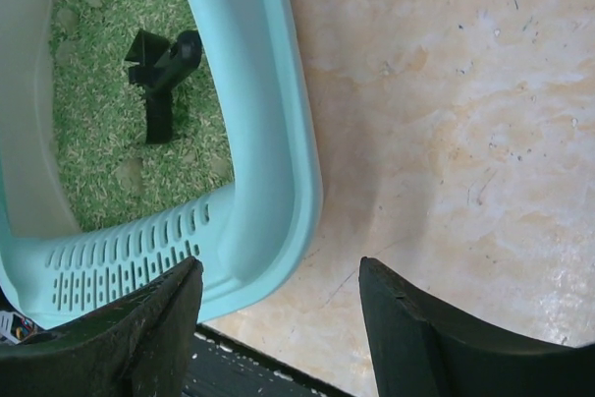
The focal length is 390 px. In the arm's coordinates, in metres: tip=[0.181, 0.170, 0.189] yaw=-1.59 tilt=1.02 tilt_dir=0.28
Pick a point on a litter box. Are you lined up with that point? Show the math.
Litter box: pixel (249, 230)
Where the gripper would land, going straight down: (380, 252)
Offset right in the picture ≈ -0.051 m
Offset up in the picture ≈ 0.015 m
Picture right, in the arm's axes = (cos(yaw), sin(yaw)) = (cos(-1.59), sin(-1.59)) = (-0.019, -1.000)
Picture up, in the arm's axes = (-sin(yaw), cos(yaw)) = (1.000, -0.019)
Move = offset right × picture right + offset up × picture up = -0.051 × (-0.019, -1.000) + 0.015 × (1.000, -0.019) = (0.016, 0.051) m
Goal = tip + move = (0.181, 0.170) + (0.016, 0.051) = (0.197, 0.221) m
Distance to move = √(0.016² + 0.051²) = 0.053 m
Lined up (within 0.02 m)? 0.053 ≥ 0.02, so no
